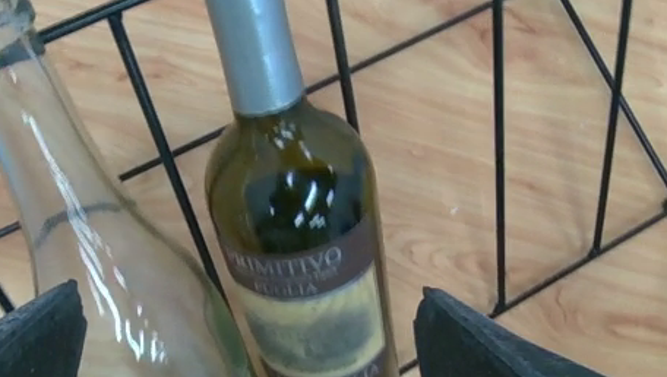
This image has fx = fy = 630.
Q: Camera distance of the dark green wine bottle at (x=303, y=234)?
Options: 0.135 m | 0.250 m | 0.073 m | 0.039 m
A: 0.250 m
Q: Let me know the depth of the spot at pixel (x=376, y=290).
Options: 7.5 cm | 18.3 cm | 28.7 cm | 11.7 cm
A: 28.7 cm
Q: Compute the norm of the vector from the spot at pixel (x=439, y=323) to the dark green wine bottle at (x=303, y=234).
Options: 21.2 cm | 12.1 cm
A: 12.1 cm
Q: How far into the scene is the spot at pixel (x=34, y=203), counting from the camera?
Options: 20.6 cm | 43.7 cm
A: 20.6 cm
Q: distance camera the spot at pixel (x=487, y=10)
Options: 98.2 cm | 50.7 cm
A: 50.7 cm
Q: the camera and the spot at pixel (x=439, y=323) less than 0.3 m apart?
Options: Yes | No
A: Yes
